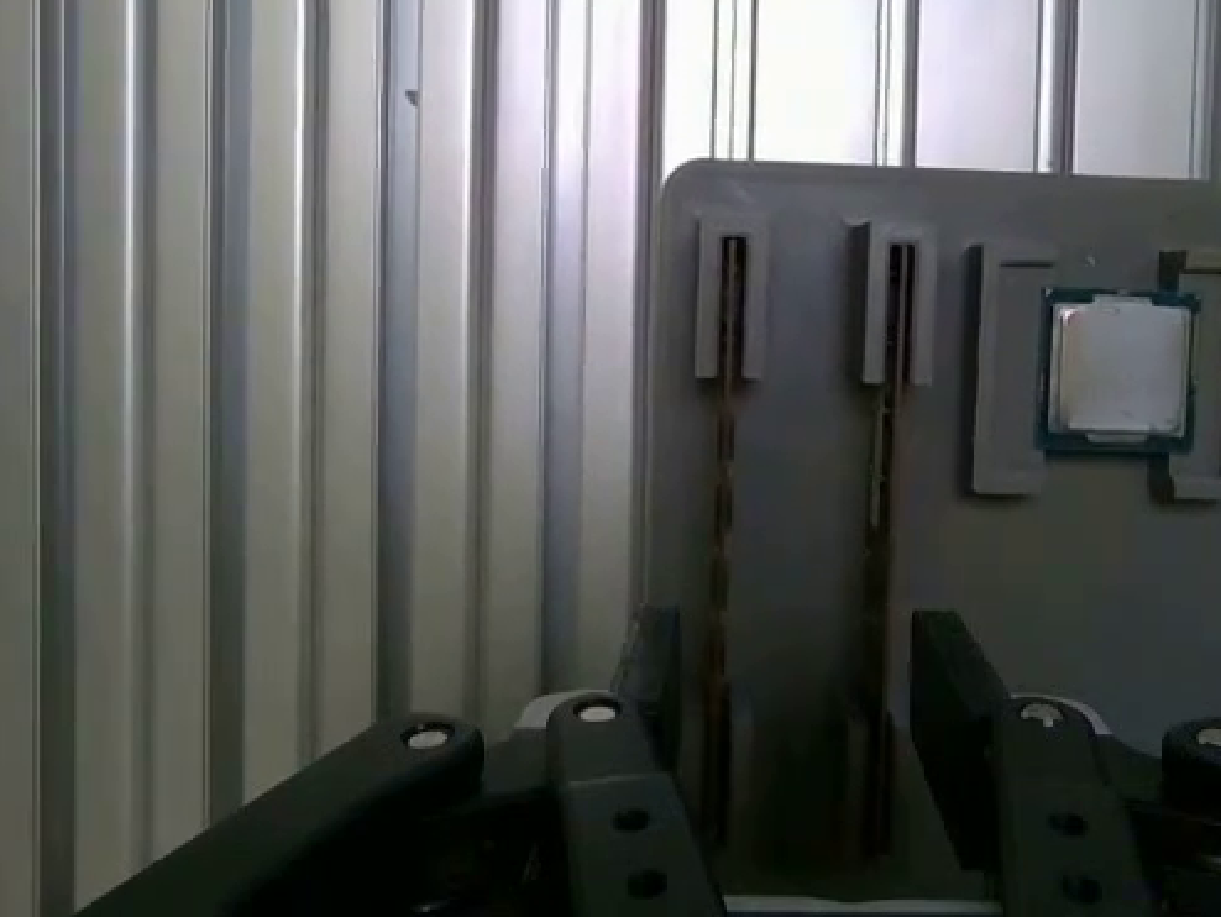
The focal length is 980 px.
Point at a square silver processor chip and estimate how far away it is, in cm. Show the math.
Pixel: (1118, 349)
Edges: (1117, 441), (1122, 295)
Apparent size = √((1122 - 1117)² + (441 - 295)²) = 146 px
Physical size ≈ 3.3 cm
Depth = focal length × physical size / apparent size = 980 × 3.3 / 146 = 22.2 cm
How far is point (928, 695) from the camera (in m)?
0.136
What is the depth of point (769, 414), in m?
0.229
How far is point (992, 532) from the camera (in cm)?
23.2
